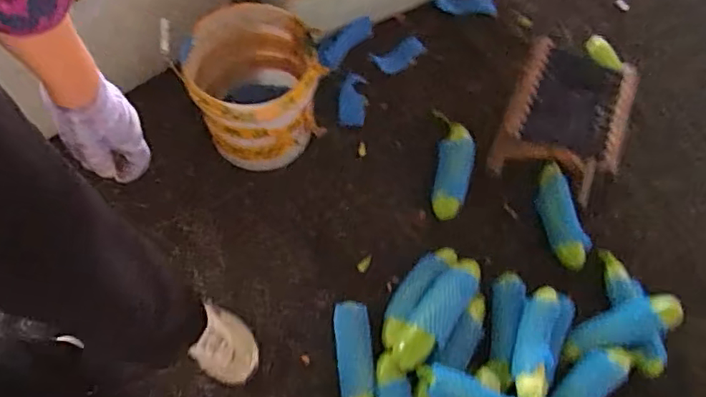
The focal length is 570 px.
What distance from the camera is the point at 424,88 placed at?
4.368ft

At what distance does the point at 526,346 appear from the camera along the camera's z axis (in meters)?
1.03

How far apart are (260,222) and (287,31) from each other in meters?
0.39

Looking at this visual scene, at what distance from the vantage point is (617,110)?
114.2 centimetres

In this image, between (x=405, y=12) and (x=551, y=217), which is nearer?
(x=551, y=217)

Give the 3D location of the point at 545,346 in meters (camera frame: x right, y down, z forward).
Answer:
(0.346, 0.265, 1.028)

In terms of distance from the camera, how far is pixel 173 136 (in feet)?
3.92

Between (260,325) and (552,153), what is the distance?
679 mm

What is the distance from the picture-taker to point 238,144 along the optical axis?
44.35 inches

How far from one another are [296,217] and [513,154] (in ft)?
1.57

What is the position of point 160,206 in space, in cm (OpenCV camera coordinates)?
(-39.1, 1.5, 116.2)

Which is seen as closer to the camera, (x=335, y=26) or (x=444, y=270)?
(x=444, y=270)

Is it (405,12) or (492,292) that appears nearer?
(492,292)

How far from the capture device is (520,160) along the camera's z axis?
1.23m

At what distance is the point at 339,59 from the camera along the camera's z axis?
1.32 metres

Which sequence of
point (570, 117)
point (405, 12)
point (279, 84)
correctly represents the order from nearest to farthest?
point (570, 117)
point (279, 84)
point (405, 12)

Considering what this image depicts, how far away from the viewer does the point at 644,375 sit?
3.350 feet

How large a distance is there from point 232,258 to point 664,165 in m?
0.99

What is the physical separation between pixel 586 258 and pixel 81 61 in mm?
976

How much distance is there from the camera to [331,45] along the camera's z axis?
132.8cm

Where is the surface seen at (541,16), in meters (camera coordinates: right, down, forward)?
(0.504, -0.487, 1.533)

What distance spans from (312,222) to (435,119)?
37.8 cm

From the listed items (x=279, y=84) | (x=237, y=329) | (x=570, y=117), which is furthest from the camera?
(x=279, y=84)
